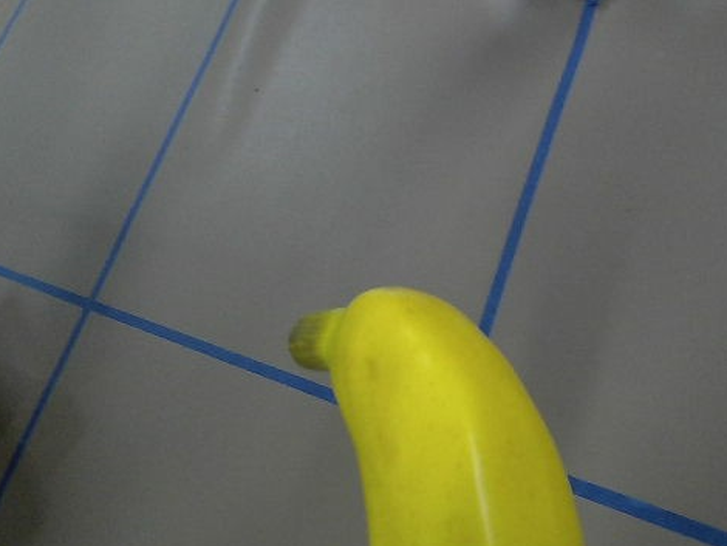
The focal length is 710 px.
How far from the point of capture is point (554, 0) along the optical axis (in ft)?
1.823

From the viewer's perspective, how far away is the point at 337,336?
173 millimetres

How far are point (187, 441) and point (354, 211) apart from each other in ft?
0.737

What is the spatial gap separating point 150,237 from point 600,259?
41.0cm

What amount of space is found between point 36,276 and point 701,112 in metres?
0.619

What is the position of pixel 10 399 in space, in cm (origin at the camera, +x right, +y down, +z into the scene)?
(-32.5, 11.7, 68.3)

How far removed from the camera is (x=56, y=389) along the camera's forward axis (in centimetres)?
66.0

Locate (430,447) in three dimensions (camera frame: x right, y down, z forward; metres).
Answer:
(0.013, 0.033, 0.135)

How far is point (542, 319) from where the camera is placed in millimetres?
474

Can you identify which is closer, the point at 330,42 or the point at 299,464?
the point at 299,464

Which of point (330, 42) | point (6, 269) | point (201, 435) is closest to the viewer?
point (201, 435)

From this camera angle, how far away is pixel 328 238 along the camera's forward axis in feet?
1.899

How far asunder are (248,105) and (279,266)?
17.7 cm

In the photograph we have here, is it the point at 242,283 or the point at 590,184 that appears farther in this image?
the point at 242,283

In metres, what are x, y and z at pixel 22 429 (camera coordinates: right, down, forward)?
(-0.304, 0.140, 0.662)

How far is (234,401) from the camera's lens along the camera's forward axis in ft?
1.856

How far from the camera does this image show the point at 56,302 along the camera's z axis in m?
0.701

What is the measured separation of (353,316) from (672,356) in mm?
322

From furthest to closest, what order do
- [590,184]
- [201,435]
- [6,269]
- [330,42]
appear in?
1. [6,269]
2. [330,42]
3. [201,435]
4. [590,184]

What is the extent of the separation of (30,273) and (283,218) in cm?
29.5

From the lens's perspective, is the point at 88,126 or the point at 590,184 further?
the point at 88,126

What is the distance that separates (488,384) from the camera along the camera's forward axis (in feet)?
0.472

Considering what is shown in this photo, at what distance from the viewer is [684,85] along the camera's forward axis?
0.482m
